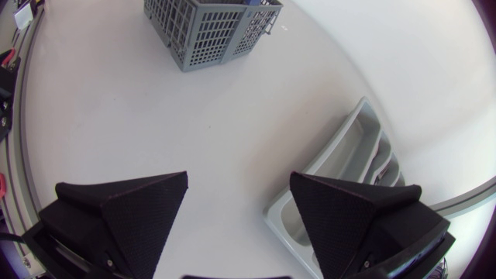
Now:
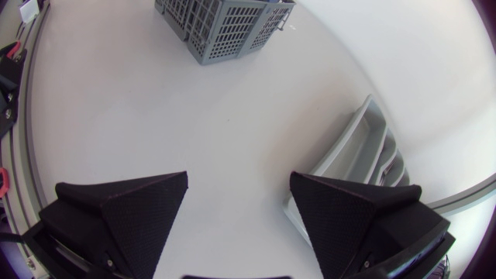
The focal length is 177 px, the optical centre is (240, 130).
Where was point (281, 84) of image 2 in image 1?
[268, 88]
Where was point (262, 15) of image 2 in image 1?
[243, 19]
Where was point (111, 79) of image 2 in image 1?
[98, 88]
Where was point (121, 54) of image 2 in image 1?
[108, 62]
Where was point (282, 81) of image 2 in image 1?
[269, 85]
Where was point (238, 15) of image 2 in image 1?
[215, 20]
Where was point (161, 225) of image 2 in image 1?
on the gripper
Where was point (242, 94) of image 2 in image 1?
[225, 100]
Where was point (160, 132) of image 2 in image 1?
[142, 140]
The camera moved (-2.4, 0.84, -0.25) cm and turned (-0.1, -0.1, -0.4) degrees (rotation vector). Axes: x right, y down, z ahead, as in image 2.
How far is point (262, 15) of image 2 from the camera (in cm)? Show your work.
Match in image 1: (243, 19)
Lens distortion: too large to triangulate
Depth by eye ≈ 19.5 cm
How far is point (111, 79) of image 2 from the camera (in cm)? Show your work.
Match in image 1: (98, 88)
Lens distortion: too large to triangulate
Depth by eye ≈ 18.8 cm
